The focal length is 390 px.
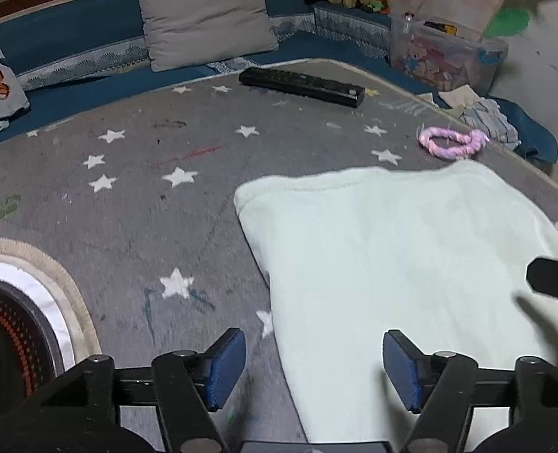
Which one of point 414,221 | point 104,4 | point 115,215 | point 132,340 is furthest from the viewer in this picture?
point 104,4

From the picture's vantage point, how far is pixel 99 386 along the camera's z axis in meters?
0.081

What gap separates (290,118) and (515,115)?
1.168 meters

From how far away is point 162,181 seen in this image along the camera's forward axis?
1.053ft

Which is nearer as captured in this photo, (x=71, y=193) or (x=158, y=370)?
(x=158, y=370)

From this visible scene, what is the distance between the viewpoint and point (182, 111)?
42.9 centimetres

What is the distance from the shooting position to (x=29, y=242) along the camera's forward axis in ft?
0.858

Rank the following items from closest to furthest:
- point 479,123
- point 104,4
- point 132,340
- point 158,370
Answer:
point 158,370
point 132,340
point 479,123
point 104,4

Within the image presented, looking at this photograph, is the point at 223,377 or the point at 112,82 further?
the point at 112,82

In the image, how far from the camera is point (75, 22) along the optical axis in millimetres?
1331

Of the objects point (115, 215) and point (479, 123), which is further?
point (479, 123)

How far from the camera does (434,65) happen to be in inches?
50.44

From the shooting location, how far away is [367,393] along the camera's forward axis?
16.9cm

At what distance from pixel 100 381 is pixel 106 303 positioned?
0.154m

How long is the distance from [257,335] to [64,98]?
1.498 meters

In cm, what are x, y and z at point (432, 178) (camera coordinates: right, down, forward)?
(11.2, -3.7, 26.9)

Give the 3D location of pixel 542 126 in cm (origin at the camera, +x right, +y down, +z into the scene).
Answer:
(97.3, -38.9, 117.6)

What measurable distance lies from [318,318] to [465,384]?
0.121 m

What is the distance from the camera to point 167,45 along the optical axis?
4.864 feet

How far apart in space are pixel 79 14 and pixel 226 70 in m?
0.723

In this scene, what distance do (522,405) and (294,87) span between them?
0.455m

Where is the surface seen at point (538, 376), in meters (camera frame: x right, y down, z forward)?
(0.064, 0.037, 0.075)

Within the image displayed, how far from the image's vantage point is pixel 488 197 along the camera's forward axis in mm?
242
